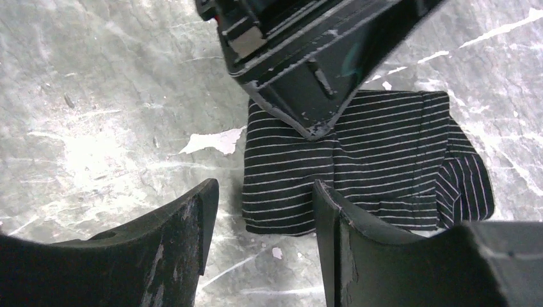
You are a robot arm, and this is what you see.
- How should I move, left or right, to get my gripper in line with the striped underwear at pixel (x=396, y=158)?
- right
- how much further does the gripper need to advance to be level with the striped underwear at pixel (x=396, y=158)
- 3.4 cm
